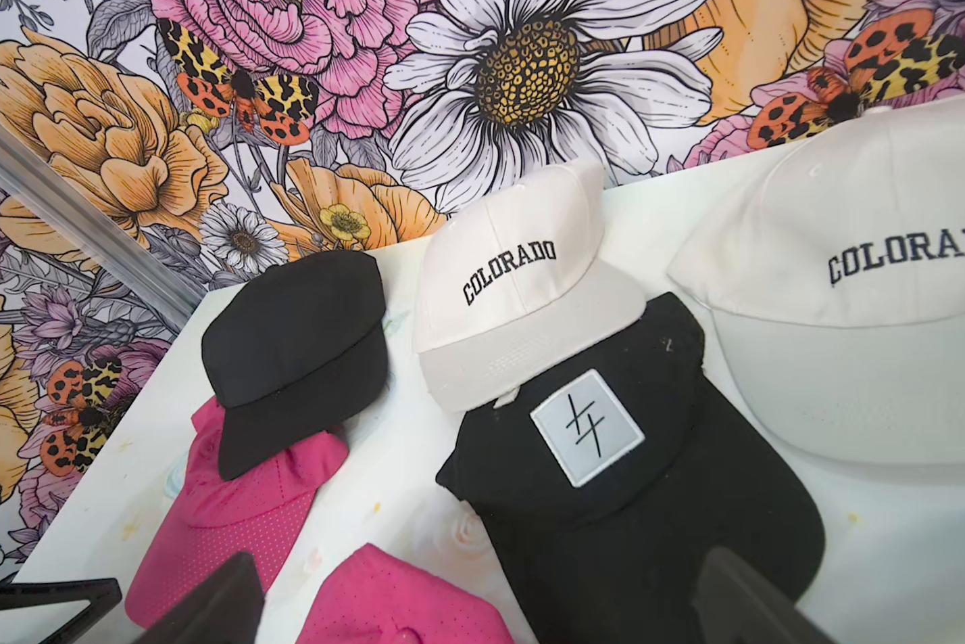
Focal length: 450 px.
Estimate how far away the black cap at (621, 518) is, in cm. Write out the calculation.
Physical span: about 16.7 cm
Edges: (511, 587), (757, 433)
Span in the image = sqrt((757 - 511)^2 + (587 - 433)^2) = 290 px
Depth = focal length * physical span / span in the image = 450 * 16.7 / 290 = 25.9 cm
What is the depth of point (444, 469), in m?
0.306
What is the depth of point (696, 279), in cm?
34.3
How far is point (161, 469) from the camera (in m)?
0.487
